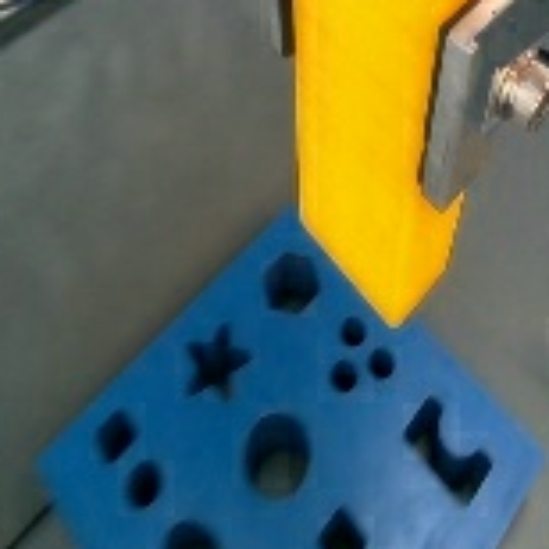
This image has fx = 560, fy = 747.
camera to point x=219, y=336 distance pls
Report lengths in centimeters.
41 cm
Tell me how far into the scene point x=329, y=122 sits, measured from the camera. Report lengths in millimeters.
152 mm
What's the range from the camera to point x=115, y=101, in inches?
16 in
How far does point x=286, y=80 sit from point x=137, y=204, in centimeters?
15 cm
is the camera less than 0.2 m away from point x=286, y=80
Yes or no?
no
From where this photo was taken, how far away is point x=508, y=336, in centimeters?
43 cm
